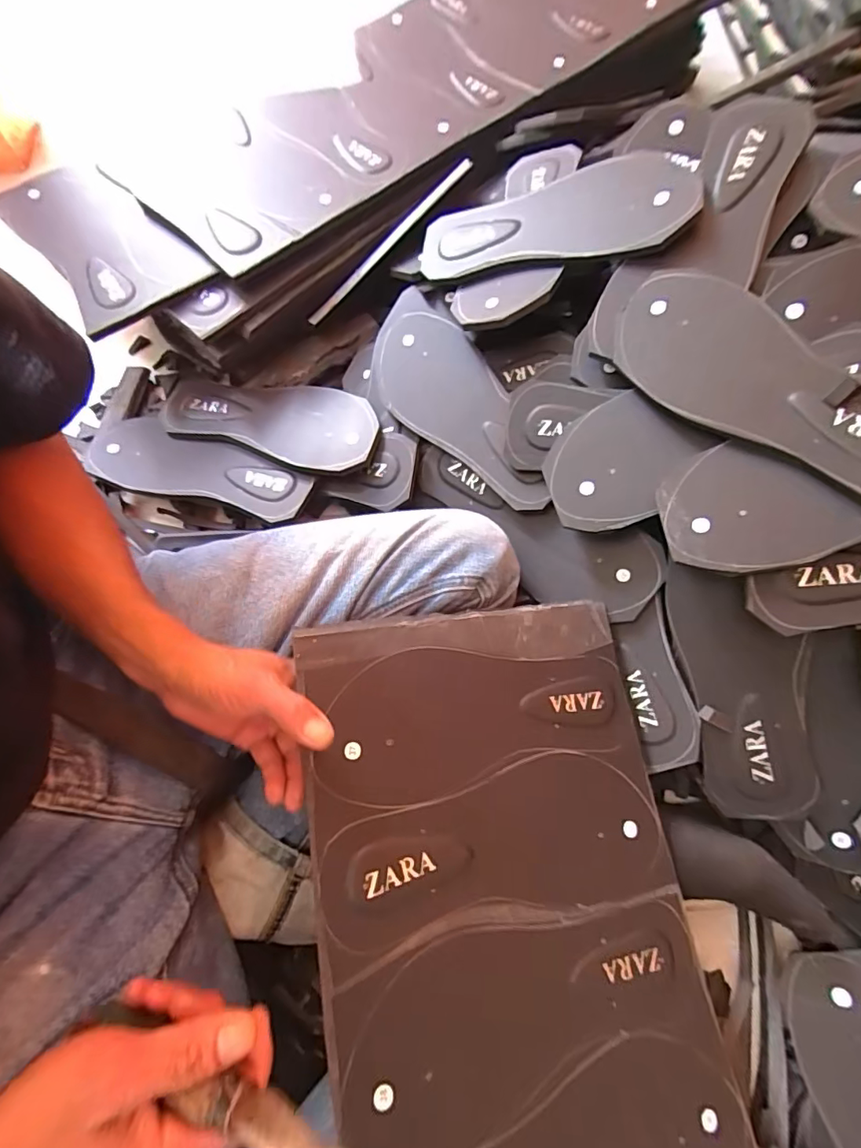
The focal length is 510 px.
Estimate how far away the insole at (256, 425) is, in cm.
54.9
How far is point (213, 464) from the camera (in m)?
0.527
